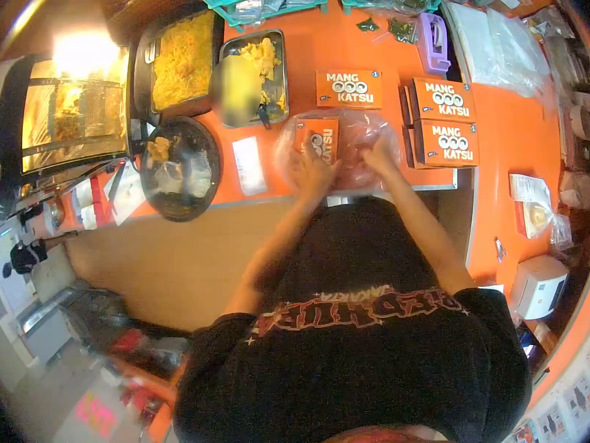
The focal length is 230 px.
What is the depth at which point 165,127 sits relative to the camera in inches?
25.04

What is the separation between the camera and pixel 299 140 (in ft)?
1.822

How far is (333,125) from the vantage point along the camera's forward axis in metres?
0.534

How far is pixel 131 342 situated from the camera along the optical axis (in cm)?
163.1

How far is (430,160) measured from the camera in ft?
1.511

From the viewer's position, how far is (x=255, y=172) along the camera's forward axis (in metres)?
0.667

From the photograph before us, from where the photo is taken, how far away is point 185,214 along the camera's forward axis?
0.702 m

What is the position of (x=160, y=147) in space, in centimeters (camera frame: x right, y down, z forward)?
(-45.7, -25.3, 64.5)

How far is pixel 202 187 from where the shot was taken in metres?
0.645

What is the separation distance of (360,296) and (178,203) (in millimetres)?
651

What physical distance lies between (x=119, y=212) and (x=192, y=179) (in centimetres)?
54.1

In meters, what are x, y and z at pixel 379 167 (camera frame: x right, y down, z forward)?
(0.197, -0.128, 0.498)

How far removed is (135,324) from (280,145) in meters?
2.116

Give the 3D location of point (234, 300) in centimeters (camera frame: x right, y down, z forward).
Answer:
(-10.4, 13.3, 36.1)

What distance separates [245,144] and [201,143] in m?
0.139

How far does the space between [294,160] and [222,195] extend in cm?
48.8

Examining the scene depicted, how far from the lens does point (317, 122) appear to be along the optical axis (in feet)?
1.779
